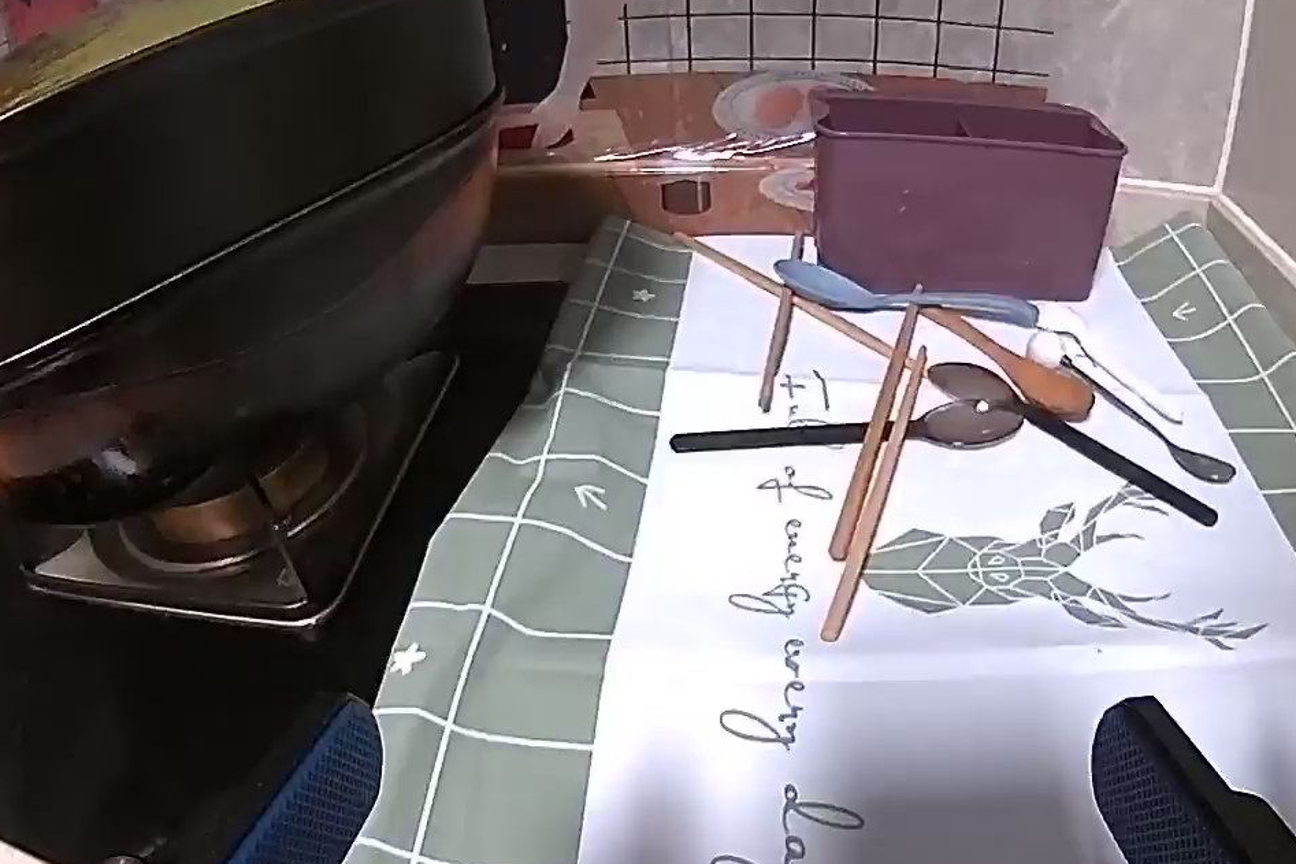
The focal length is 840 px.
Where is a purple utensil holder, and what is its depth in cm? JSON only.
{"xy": [932, 192], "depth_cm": 45.8}
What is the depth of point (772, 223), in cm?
56.0
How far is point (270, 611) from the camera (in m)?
0.300
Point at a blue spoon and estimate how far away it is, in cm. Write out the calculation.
Location: (810, 278)
Opposite edges: (779, 277), (1038, 324)
Size in pixels = sqrt((1038 - 779)^2 + (324 - 277)^2) = 263 px
True size: about 15.7 cm
Distance from the camera = focal length * true size / size in pixels = 840 * 15.7 / 263 = 50.1 cm
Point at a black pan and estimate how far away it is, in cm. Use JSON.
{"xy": [171, 229], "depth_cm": 18.5}
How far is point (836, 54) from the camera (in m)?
0.497
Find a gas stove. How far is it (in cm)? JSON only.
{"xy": [65, 686], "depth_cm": 26.7}
